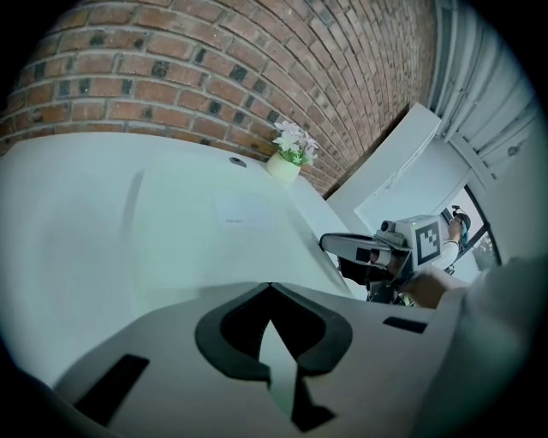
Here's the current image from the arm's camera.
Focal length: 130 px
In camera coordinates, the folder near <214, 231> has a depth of 174 mm.
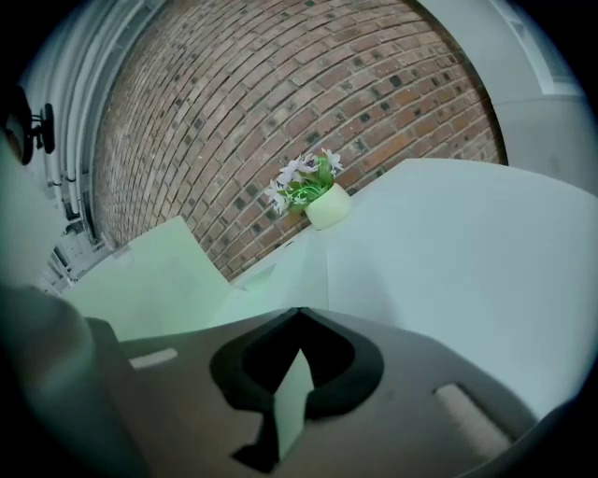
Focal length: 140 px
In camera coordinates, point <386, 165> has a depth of 395 mm.
